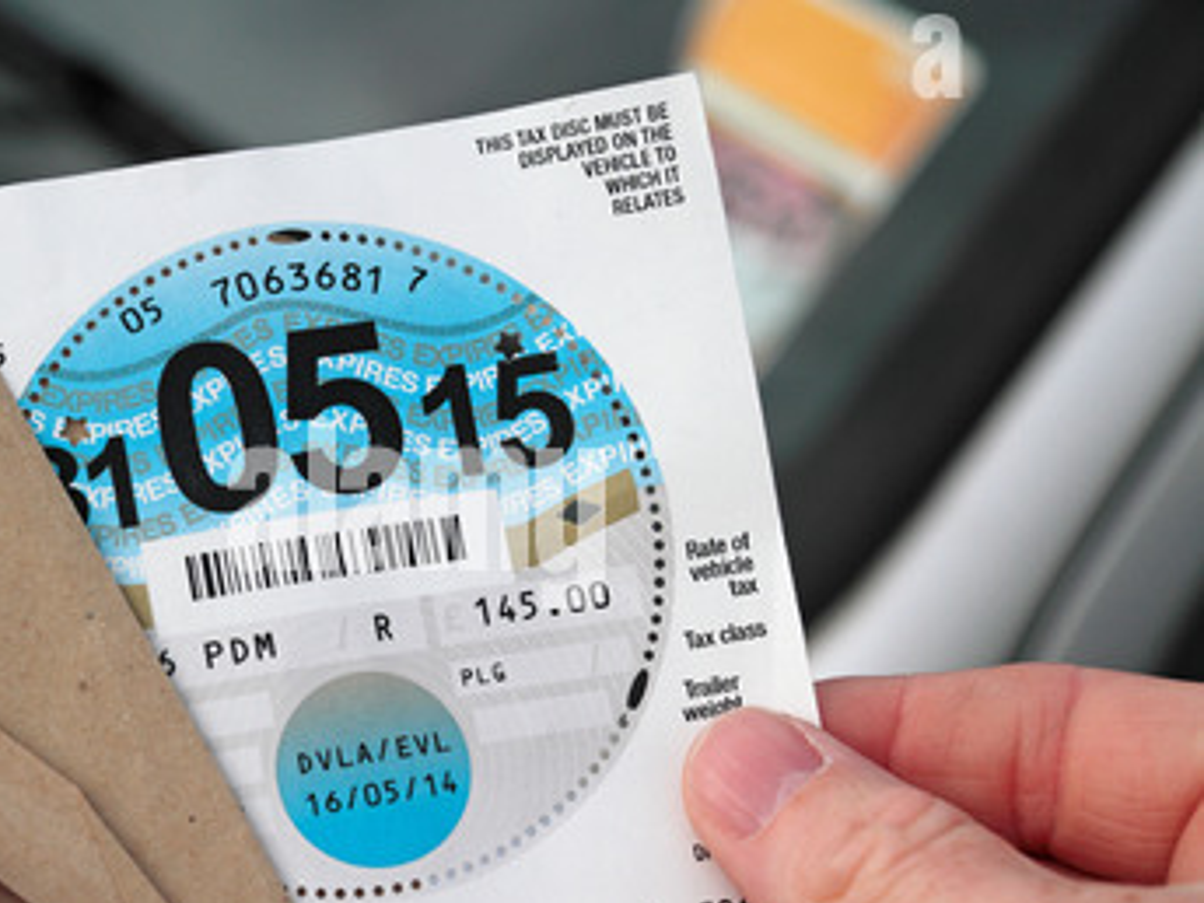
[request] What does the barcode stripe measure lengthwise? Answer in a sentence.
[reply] I'd guess 3.1 cm.
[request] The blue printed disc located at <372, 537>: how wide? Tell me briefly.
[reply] Maybe 7.5 cm.
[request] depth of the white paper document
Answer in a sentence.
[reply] I'd say 24.7 cm.
